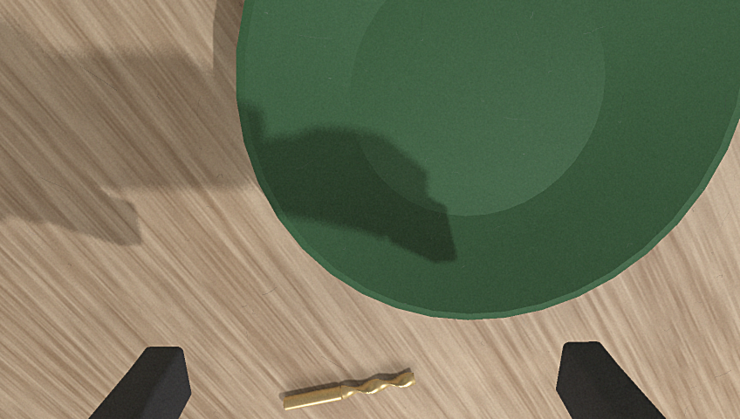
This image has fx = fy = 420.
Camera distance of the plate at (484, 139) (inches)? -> roughly 6.7 in
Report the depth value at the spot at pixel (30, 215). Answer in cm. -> roughly 18.4 cm
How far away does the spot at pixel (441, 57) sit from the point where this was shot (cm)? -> roughly 15.9 cm
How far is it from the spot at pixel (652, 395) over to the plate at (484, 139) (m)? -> roughly 0.166 m
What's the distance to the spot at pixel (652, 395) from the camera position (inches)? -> roughly 8.6 in
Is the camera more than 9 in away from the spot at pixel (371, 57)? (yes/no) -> no
